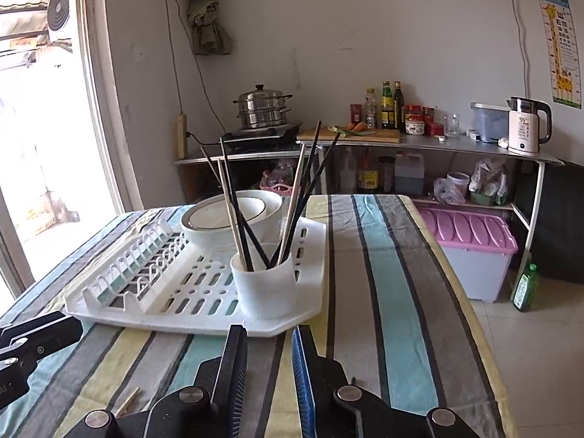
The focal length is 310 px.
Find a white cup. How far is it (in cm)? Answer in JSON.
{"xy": [267, 293], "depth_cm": 32.0}
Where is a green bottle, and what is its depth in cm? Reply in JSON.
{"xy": [529, 281], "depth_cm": 102.9}
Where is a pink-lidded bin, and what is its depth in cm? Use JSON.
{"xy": [479, 245], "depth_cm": 109.0}
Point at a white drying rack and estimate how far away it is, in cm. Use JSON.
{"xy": [156, 281], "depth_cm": 41.4}
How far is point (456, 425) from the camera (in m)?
0.060
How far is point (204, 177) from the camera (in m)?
1.657
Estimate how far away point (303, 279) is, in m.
0.392
